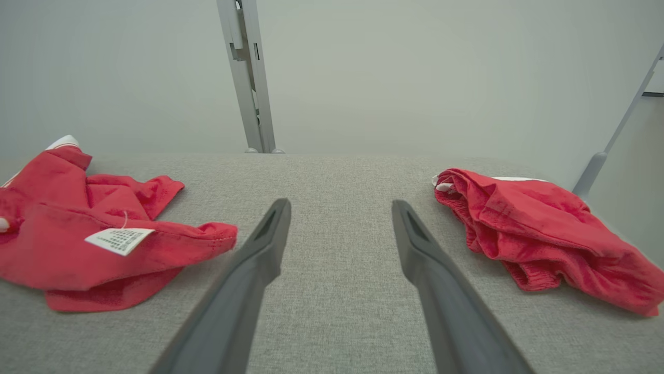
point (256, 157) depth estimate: 40.4 centimeters.
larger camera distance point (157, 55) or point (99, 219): Point (157, 55).
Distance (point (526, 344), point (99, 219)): 31.9 centimeters.
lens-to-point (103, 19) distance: 55.5 centimeters.
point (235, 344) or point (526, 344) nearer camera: Point (235, 344).
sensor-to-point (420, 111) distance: 66.1 centimeters.
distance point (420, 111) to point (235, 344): 69.4 centimeters.
